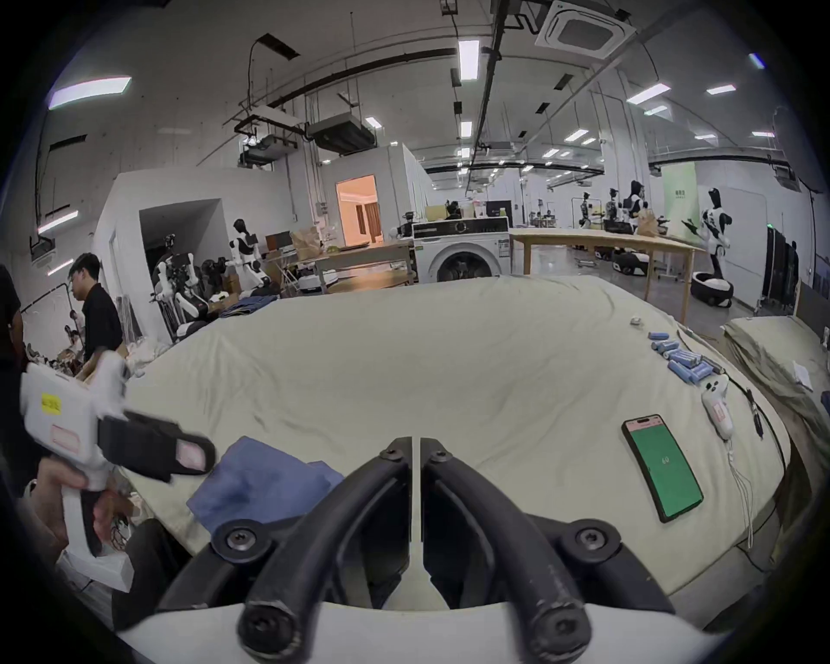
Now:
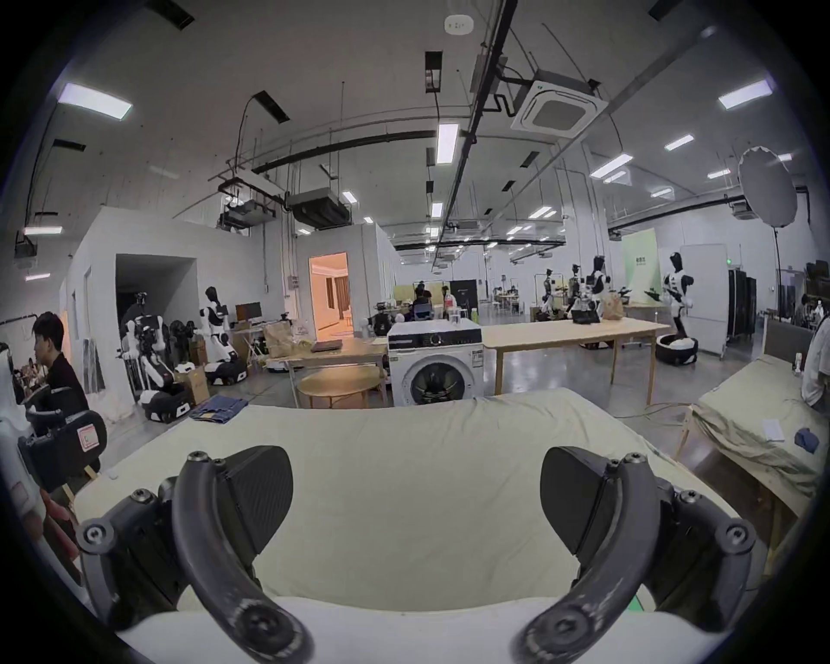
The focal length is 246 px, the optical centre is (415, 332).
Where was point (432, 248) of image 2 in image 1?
[465, 171]
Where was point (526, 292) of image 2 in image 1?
[563, 217]
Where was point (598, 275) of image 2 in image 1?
[635, 199]
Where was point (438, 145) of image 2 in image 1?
[461, 62]
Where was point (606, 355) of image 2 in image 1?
[641, 282]
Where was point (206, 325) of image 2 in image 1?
[237, 256]
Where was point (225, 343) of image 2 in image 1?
[257, 269]
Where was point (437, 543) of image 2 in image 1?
[443, 370]
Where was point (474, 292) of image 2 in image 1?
[510, 215]
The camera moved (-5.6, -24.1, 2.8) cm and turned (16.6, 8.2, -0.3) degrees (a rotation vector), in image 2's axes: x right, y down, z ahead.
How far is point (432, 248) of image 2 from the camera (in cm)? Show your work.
In image 1: (465, 171)
Lens distortion: too large to triangulate
Depth ≈ 800.7 cm
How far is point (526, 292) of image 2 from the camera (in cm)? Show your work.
In image 1: (563, 217)
Lens distortion: too large to triangulate
Depth ≈ 736.7 cm
